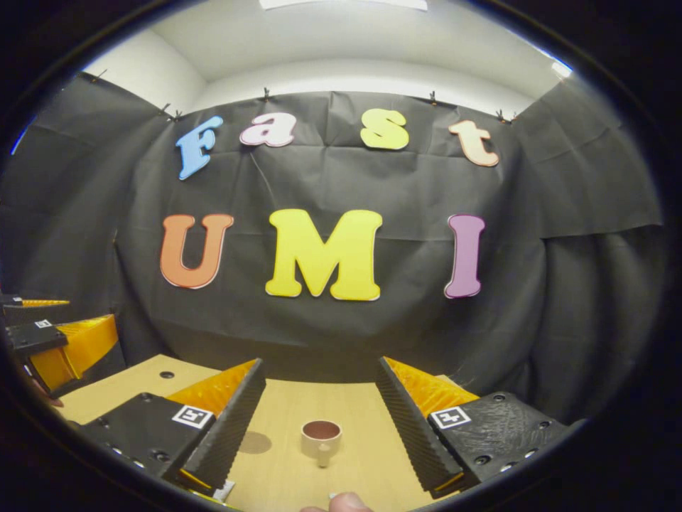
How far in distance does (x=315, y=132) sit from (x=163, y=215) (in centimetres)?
72.4

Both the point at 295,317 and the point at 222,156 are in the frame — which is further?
the point at 222,156

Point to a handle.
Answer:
(323,457)

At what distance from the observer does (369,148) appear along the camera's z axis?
0.76 m

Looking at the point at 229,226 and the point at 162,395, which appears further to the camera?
the point at 229,226

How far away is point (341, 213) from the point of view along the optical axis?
714mm

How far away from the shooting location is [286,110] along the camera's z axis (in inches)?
31.30

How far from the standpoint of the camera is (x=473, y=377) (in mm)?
651

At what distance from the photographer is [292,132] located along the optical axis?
0.77 meters

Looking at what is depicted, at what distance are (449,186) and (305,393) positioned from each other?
0.93m

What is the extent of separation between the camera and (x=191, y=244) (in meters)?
0.69

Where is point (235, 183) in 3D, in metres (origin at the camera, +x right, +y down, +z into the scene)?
(-0.381, -0.304, 0.731)

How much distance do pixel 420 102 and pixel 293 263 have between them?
3.406 feet

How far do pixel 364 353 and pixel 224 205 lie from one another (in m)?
0.75

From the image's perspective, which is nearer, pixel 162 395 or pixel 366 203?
pixel 162 395

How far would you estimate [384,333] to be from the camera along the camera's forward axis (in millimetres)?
669

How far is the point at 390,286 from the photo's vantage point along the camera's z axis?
0.68 m

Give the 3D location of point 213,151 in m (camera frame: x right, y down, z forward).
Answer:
(-0.527, -0.511, 0.755)
